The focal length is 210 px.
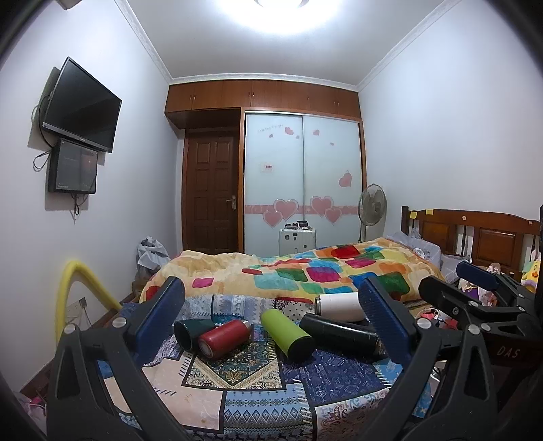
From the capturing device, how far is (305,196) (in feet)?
7.859

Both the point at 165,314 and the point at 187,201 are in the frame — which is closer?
the point at 165,314

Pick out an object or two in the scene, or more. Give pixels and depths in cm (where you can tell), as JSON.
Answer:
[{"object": "patterned blue patchwork cloth", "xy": [244, 404]}, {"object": "red steel bottle", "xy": [224, 338], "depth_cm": 37.3}]

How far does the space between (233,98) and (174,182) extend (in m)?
1.449

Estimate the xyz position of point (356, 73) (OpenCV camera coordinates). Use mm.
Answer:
(1048, -1820, 2001)

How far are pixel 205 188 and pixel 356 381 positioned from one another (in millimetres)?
2940

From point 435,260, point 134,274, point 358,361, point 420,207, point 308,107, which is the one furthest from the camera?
point 308,107

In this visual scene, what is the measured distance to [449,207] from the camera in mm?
1114

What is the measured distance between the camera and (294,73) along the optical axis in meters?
2.191

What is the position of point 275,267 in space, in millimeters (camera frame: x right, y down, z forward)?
(13, 245, 1022)

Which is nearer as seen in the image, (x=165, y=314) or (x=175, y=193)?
(x=165, y=314)

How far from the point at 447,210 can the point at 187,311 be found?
1.694 metres

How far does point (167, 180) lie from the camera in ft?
8.217

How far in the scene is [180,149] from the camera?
2804 mm

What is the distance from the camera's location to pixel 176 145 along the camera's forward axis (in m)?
2.745

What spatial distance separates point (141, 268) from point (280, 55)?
2.624m

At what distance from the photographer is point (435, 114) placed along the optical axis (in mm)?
1112

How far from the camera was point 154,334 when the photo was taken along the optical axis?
77 millimetres
